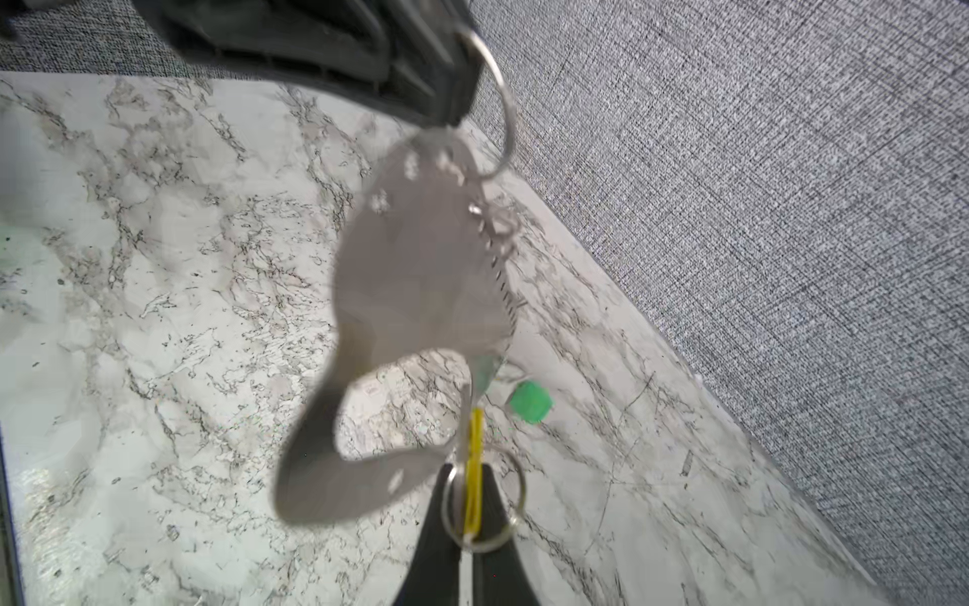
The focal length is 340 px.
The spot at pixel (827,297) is 18.5 cm above the table.
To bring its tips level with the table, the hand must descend 25.5 cm.
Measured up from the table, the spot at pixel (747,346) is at 7.0 cm.
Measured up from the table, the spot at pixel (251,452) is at 0.0 cm.
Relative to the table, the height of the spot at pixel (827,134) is 30.7 cm.
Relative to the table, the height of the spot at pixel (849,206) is 26.9 cm.
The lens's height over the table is 35.3 cm.
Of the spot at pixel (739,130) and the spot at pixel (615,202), the spot at pixel (739,130) is higher.
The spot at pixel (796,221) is 22.5 cm above the table.
